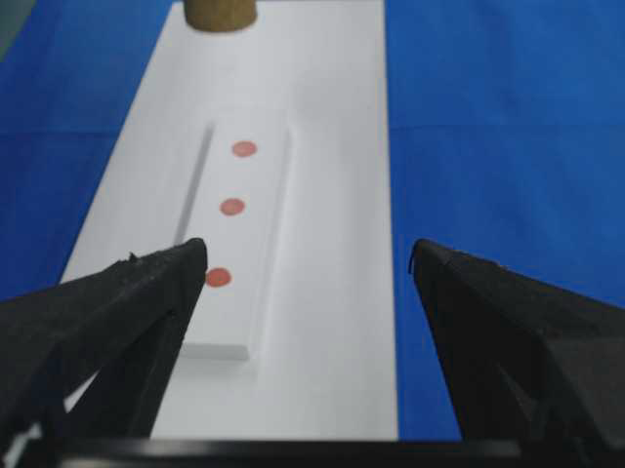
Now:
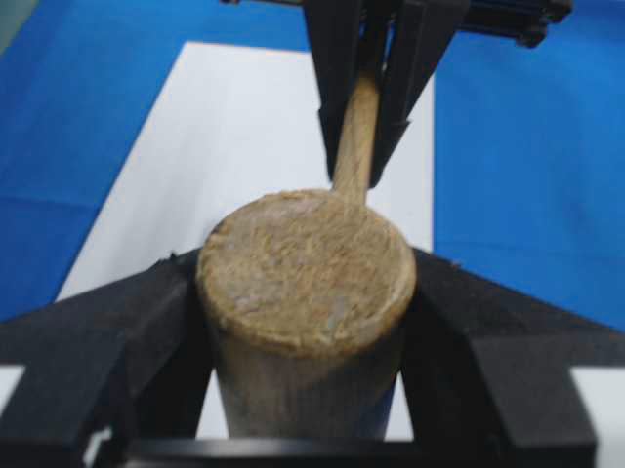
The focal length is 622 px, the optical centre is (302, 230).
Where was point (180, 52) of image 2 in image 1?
[170, 12]
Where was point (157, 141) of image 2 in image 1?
[160, 80]
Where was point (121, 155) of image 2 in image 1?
[132, 94]
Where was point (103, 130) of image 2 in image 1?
[114, 77]
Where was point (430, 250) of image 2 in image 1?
[388, 135]
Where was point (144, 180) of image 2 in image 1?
[153, 110]
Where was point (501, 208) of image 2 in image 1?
[445, 100]
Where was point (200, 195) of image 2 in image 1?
[200, 115]
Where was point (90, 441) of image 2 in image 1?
on the gripper
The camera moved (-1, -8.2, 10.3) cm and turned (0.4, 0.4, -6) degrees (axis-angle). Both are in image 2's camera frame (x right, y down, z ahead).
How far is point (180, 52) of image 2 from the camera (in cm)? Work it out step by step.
Same point in image 1: (170, 12)
Lens distortion: small
Without the rotation = (170, 12) rotated by (-0.4, -0.4, 6) degrees = (189, 4)
Parallax in y = 4 - 52 = -48 px
Pixels from centre = 4 - 230 = -226 px
Depth = (focal length * move down - pixels from centre * move ahead) / parallax = (622 * (-8.2) - (-226) * 10.3) / (-48) = (-5100.4 - (-2327.8)) / (-48) = -2772.6 / (-48) = 57.8 cm
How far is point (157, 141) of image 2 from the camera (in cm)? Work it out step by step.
Same point in image 1: (160, 80)
Lens distortion: small
Without the rotation = (160, 80) rotated by (-0.4, -0.4, 6) degrees = (172, 70)
Parallax in y = 70 - 141 = -71 px
Pixels from centre = 70 - 230 = -160 px
Depth = (focal length * move down - pixels from centre * move ahead) / parallax = (622 * (-8.2) - (-160) * 10.3) / (-71) = (-5100.4 - (-1648)) / (-71) = -3452.4 / (-71) = 48.6 cm
